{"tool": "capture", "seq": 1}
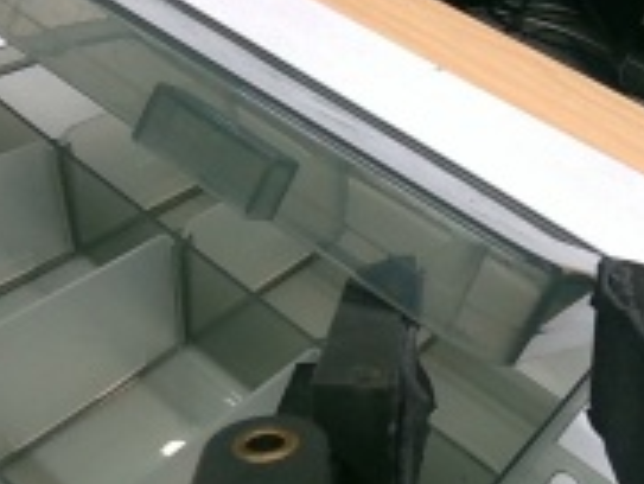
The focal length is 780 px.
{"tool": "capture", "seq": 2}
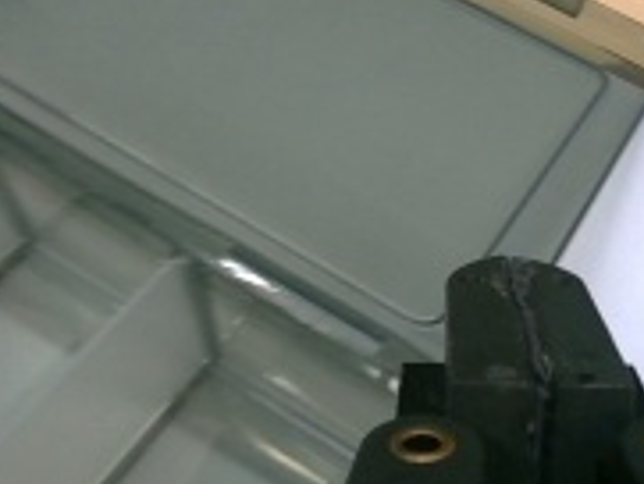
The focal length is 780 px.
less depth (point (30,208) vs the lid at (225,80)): Point (30,208).
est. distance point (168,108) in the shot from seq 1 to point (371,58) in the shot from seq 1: 27.7 cm.
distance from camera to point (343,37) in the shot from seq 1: 37.0 cm.
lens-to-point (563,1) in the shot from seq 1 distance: 192.2 cm.
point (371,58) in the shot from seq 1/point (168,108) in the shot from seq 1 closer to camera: Point (168,108) in the shot from seq 1.
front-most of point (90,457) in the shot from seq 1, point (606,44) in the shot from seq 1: Point (90,457) in the shot from seq 1.
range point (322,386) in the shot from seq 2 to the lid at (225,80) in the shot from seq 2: 8.9 cm.
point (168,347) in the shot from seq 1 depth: 21.8 cm.
